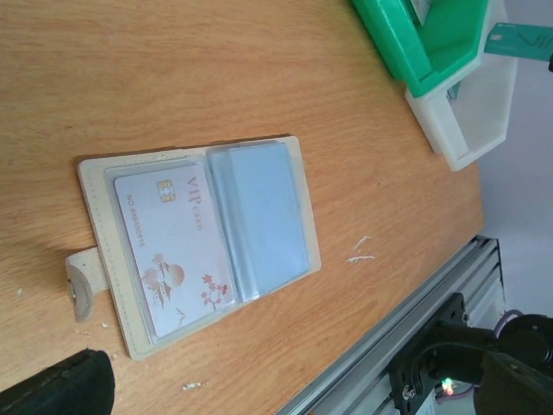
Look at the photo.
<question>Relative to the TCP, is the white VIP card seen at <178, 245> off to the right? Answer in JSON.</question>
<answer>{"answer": false}</answer>
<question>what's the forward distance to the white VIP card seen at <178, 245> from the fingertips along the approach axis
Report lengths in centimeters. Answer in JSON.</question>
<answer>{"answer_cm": 11.9}</answer>
